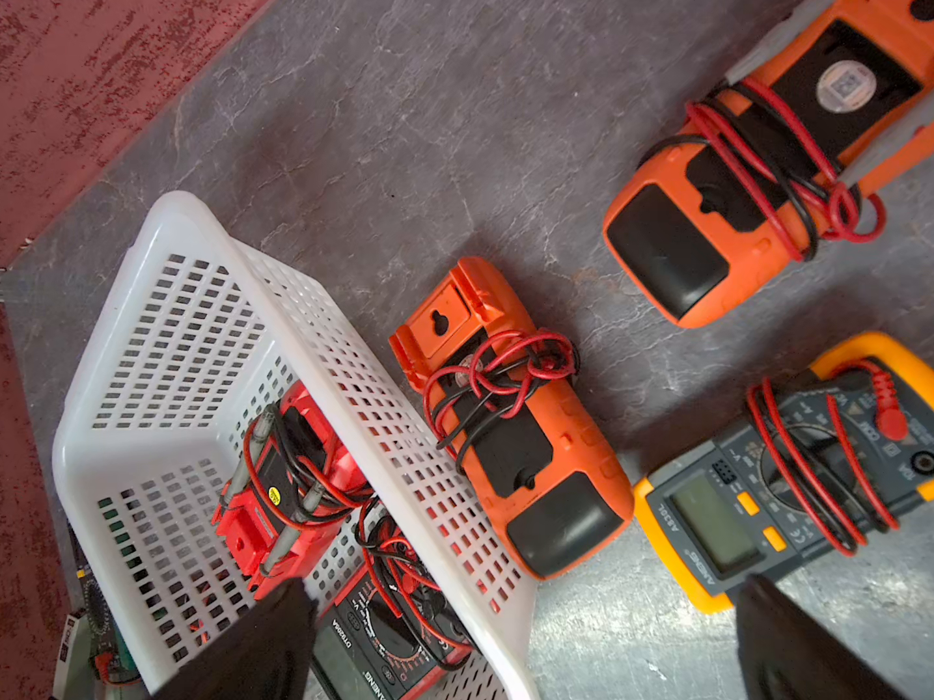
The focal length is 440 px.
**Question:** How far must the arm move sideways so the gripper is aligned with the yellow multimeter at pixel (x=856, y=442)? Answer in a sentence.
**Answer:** In the left-right direction, the yellow multimeter is displaced from the claw by 5.6 in to the right.

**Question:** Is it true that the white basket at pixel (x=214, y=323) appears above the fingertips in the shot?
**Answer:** Yes.

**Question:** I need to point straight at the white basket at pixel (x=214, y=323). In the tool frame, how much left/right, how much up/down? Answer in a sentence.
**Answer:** The in-plane displacement from the gripper axis to the white basket at pixel (x=214, y=323) amounts to 9.3 in to the left and 1.7 in down.

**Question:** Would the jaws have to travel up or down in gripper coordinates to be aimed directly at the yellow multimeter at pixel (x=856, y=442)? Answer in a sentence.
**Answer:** For pointing at the yellow multimeter at pixel (x=856, y=442), the required vertical shift in the end effector's frame is down.

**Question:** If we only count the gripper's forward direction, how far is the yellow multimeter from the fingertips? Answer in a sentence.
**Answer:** The fingertips would draw level with the yellow multimeter after a forward move of 3.4 in.

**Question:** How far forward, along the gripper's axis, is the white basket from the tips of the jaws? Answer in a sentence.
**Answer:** Moving straight along its axis, the tool tip reaches the level of the white basket after 9.7 in.

